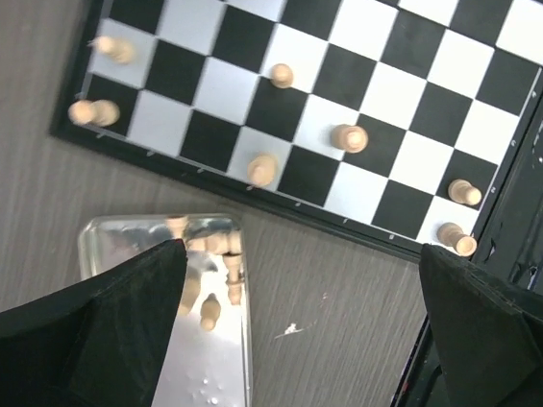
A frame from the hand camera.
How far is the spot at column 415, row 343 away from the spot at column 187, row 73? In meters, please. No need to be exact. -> Close to 0.27 m.
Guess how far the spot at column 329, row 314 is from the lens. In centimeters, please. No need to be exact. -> About 33 cm.
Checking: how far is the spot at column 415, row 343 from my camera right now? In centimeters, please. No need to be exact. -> Its depth is about 33 cm.
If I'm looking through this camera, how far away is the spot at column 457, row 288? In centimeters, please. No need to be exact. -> That's 11 cm.
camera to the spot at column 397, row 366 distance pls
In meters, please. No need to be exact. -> Somewhere near 0.33 m.
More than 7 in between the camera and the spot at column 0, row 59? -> Yep
